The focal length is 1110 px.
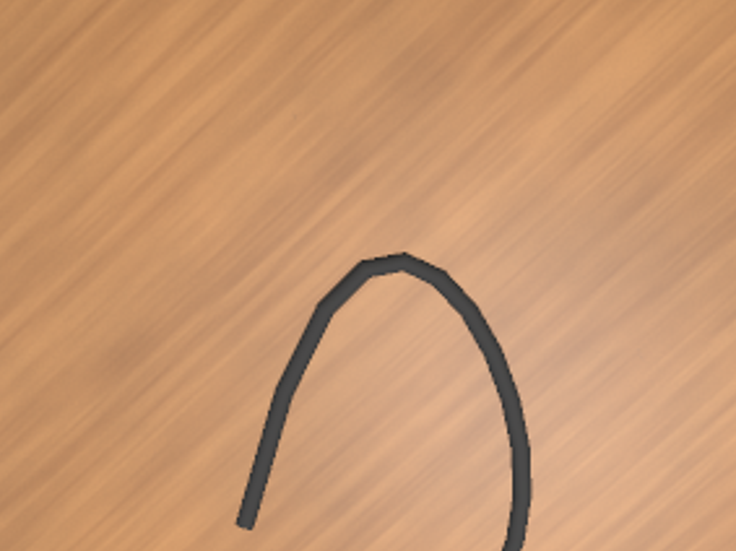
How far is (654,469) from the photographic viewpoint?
0.36 m

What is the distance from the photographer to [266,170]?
325 mm

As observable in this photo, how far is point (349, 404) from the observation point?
1.107 feet

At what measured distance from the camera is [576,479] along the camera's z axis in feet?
1.16

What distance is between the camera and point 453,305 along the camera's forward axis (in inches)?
13.15

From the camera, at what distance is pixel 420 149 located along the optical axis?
1.086ft
